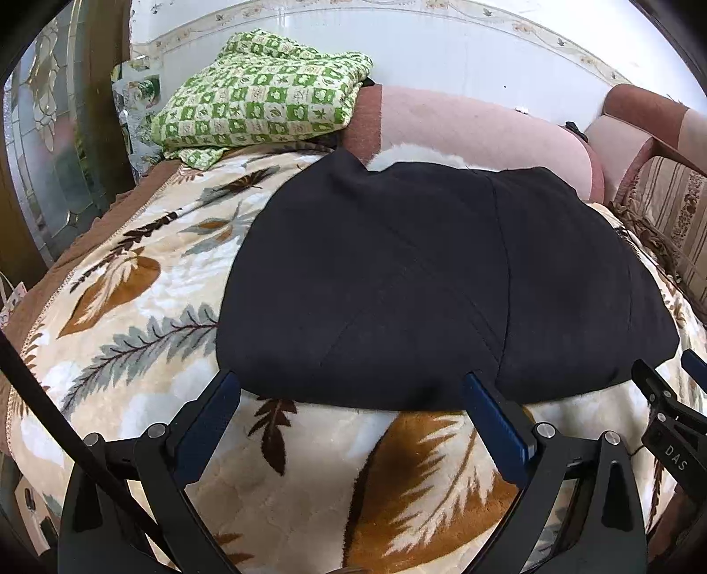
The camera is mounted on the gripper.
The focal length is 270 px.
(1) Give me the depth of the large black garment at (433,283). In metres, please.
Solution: 0.15 m
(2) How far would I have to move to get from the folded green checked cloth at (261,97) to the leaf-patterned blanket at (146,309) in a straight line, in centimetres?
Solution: 47 cm
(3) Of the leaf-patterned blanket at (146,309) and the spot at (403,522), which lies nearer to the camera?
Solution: the spot at (403,522)
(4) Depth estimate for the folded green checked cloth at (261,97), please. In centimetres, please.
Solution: 43 cm
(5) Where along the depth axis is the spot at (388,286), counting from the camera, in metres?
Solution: 0.15 m
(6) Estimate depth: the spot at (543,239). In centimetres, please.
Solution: 16 cm
